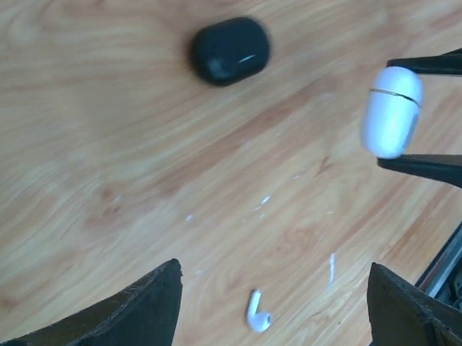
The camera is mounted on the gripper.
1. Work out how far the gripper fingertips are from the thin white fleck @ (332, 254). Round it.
roughly 24 cm
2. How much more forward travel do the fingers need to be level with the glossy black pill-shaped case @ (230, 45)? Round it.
roughly 18 cm
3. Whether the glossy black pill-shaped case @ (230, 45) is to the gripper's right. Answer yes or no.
no
